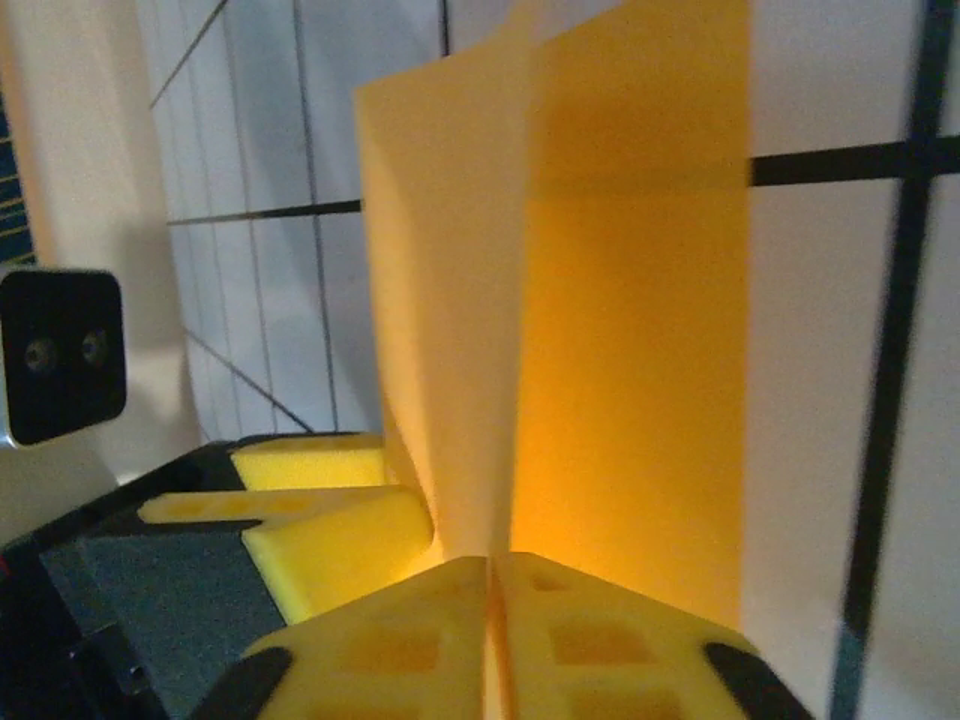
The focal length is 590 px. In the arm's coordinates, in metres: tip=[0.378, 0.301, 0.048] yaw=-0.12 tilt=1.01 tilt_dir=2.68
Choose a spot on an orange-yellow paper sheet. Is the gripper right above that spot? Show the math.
Orange-yellow paper sheet: pixel (555, 183)
Spot straight below the gripper: (643, 528)
Gap right in the image: about -0.021 m
Gap up in the image: about 0.065 m
Image right, in the arm's axes = (cos(yaw), sin(yaw)) = (cos(-0.12), sin(-0.12)) = (0.993, -0.120)
Image up, in the arm's axes = (-sin(yaw), cos(yaw)) = (0.120, 0.993)
Move = gap right * image right + gap up * image up = -0.021 * (0.993, -0.120) + 0.065 * (0.120, 0.993) = (-0.013, 0.067) m
Goal = tip + move = (0.378, 0.301) + (-0.013, 0.067) = (0.365, 0.368) m
Length of the move = sqrt((-0.013)^2 + 0.067^2) = 0.068 m
Lined up (within 0.02 m)? 0.068 >= 0.02, so no
